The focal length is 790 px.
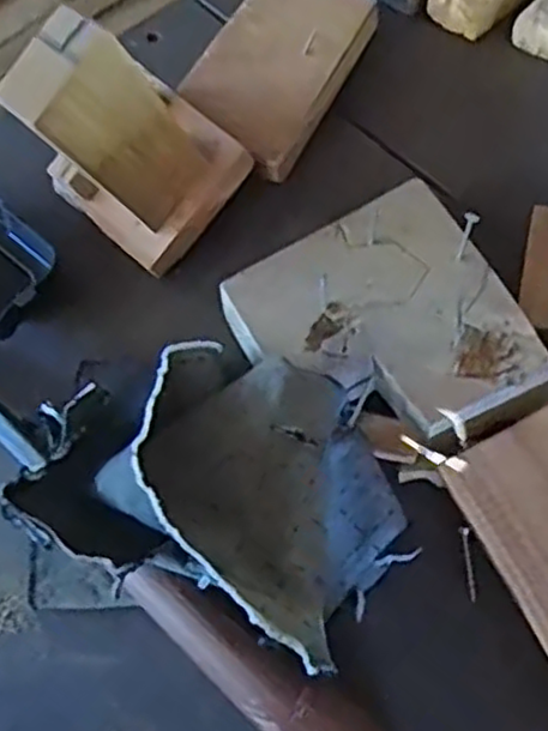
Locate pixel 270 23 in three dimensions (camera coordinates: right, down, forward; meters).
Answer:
(-0.001, -0.178, 0.428)

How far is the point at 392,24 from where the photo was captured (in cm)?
45.2

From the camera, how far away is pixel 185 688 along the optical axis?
0.297m

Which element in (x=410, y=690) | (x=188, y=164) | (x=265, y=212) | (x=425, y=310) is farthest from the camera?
(x=265, y=212)

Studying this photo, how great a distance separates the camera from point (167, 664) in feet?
0.992

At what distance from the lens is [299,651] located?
23.2 cm

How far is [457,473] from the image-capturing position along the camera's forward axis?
29.2 cm

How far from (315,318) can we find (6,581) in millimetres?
166

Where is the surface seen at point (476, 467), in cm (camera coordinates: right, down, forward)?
(7.6, 3.9, 29.3)

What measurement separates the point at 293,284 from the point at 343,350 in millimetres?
40

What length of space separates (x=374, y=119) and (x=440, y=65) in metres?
0.050

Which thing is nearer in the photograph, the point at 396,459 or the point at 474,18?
the point at 396,459

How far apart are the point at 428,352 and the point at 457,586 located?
0.304 feet

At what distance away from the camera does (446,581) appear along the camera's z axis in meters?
0.302

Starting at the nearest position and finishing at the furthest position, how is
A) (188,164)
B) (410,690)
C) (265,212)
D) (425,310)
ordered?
(410,690) → (425,310) → (188,164) → (265,212)

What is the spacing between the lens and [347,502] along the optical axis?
0.309 metres

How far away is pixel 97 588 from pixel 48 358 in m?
0.111

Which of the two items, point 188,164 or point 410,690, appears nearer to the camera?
point 410,690

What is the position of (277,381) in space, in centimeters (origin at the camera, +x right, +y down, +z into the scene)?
(0.2, 0.6, 30.5)

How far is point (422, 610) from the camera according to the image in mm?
300

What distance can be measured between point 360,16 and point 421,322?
0.646 feet

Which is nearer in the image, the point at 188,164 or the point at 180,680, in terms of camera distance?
the point at 180,680

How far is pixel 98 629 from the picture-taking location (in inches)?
12.26
